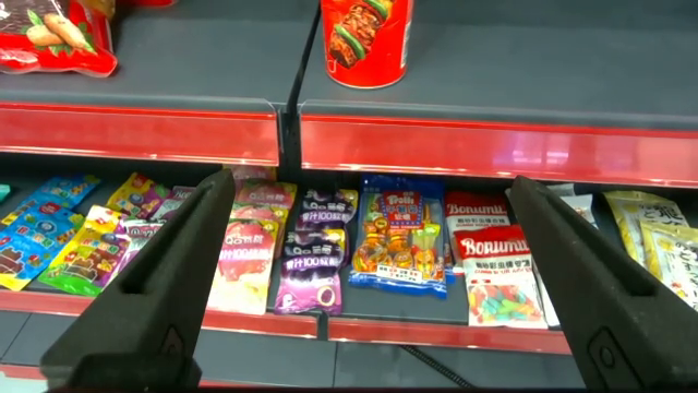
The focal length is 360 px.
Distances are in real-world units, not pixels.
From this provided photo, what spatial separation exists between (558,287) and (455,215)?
1.942ft

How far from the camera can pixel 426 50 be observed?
1.005 feet

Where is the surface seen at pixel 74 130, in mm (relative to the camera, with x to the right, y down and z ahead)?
(-216, -58, 278)

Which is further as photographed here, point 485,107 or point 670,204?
point 670,204

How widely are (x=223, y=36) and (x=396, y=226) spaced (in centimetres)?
41.3

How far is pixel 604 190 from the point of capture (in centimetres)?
72.3

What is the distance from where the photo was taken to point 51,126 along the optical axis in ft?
0.913

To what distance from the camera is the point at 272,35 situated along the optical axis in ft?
1.082

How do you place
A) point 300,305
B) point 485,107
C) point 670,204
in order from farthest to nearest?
point 670,204 > point 300,305 > point 485,107

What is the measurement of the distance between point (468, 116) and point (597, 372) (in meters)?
0.196

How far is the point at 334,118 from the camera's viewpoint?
0.253 m

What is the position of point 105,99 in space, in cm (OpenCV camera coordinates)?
(-18.8, -8.0, 27.2)

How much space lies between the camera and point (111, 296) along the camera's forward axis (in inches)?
3.04

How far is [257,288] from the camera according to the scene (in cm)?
58.7

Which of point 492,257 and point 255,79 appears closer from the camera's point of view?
point 255,79

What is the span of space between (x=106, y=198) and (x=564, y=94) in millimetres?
814

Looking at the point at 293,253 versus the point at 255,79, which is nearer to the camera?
the point at 255,79

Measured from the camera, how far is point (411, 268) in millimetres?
590

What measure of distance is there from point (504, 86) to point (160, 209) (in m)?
0.663

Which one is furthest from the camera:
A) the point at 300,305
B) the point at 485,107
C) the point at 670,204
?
the point at 670,204

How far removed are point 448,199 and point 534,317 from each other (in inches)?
10.11

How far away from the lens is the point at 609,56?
0.992ft

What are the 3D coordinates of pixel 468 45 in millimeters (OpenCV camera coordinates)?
(104, -140, 314)
